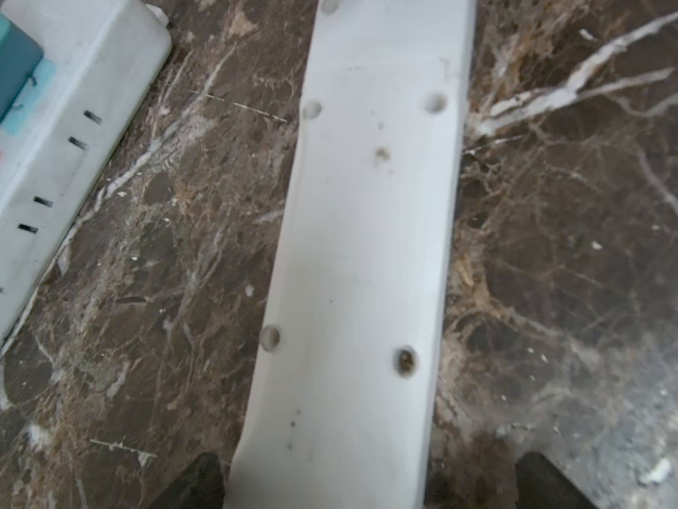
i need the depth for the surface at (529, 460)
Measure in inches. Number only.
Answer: 3.2
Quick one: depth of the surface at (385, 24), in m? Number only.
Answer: 0.137
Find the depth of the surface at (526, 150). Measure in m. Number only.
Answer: 0.119
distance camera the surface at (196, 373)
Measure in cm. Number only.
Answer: 14.2
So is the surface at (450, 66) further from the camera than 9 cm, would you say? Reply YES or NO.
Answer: YES.
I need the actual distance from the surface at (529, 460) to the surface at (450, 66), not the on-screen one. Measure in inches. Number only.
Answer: 4.6
